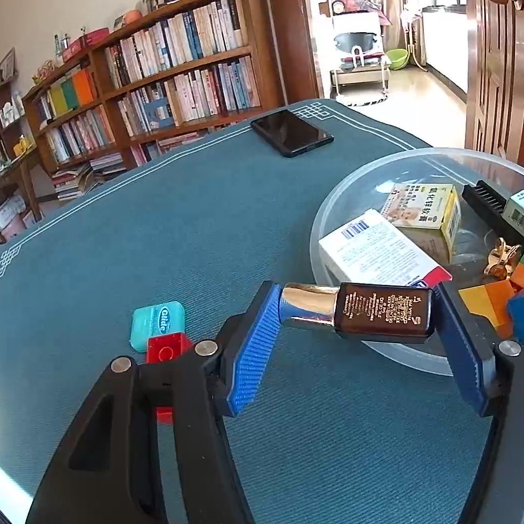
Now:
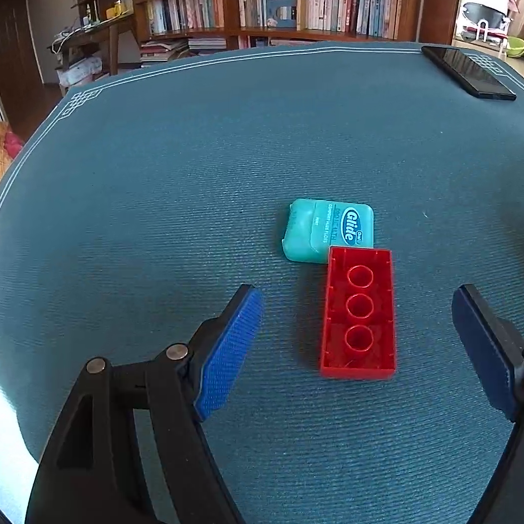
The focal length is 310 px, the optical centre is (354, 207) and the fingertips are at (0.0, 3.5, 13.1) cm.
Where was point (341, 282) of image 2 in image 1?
[157, 359]
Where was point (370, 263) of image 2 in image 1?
[171, 344]
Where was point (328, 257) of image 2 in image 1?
[148, 346]
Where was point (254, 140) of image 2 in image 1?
[124, 264]
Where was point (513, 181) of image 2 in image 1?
[304, 234]
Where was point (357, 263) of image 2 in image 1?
[163, 346]
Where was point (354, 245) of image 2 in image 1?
[164, 334]
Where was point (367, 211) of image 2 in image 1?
[176, 305]
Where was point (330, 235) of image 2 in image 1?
[152, 330]
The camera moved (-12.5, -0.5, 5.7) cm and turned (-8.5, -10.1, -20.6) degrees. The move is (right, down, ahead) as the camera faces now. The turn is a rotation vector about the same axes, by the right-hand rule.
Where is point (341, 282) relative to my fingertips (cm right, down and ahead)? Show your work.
Match in image 1: (157, 359)
Lens distortion: too large to triangulate
Depth by eye ≈ 14.4 cm
Right of the camera = (x - centre x) × depth / focal length = (341 - 354) × 14.4 / 310 = -0.6 cm
Down from the camera = (y - centre y) × depth / focal length = (282 - 207) × 14.4 / 310 = 3.5 cm
From the fingertips = (right, down, depth) - fingertips = (-0.6, 3.5, 14.4) - (0.0, 3.5, 13.1) = (-0.6, 0.0, 1.3) cm
Would closing now pinch that exact spot? maybe
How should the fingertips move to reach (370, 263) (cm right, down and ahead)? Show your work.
Match in image 1: (171, 344)
Lens distortion: too large to triangulate
Depth by eye ≈ 15.2 cm
Right of the camera = (x - centre x) × depth / focal length = (370 - 354) × 15.2 / 310 = 0.8 cm
Down from the camera = (y - centre y) × depth / focal length = (263 - 207) × 15.2 / 310 = 2.7 cm
From the fingertips = (right, down, depth) - fingertips = (0.8, 2.7, 15.2) - (0.0, 3.5, 13.1) = (0.8, -0.8, 2.1) cm
Would closing now pinch that exact spot? no
